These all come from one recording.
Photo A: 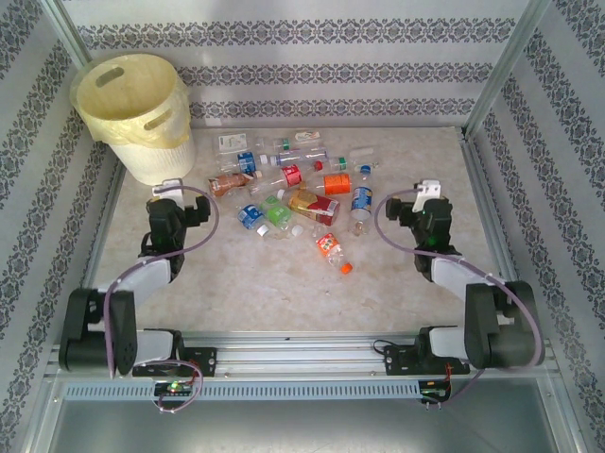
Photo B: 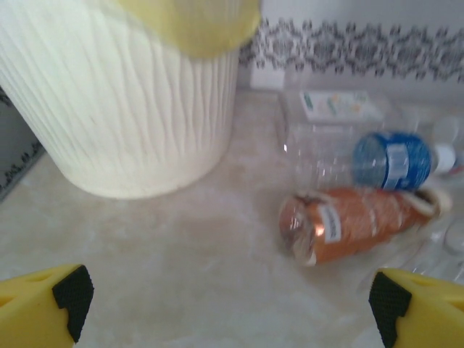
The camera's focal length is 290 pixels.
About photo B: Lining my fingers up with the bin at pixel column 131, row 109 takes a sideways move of 7.5 cm left.
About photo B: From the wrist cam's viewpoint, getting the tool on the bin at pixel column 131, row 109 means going up.
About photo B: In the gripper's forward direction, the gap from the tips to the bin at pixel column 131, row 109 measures 14.8 cm.
